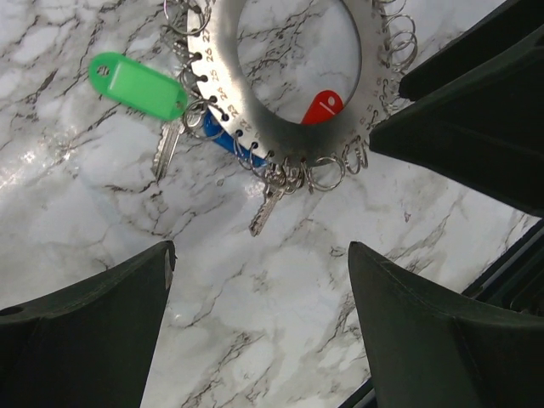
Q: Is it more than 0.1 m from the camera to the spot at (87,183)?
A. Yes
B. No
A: A.
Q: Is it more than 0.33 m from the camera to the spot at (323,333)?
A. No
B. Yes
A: A.
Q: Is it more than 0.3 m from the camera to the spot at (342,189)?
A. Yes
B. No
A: B.
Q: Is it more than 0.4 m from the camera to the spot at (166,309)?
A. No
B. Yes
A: A.
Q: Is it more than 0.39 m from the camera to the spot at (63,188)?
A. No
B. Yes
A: A.
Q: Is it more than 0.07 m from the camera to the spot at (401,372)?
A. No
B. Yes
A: B.
